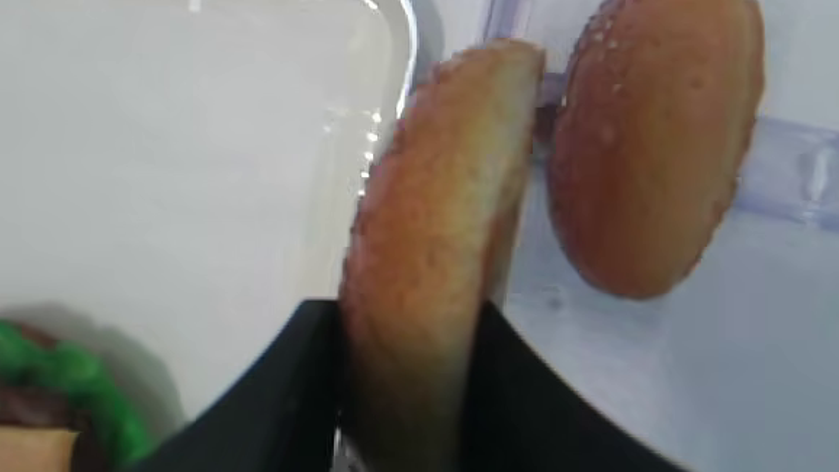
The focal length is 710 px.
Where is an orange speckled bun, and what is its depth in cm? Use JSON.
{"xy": [665, 71], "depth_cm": 16.0}
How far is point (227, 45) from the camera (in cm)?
25.4
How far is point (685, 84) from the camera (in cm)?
15.6
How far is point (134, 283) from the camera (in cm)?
26.7
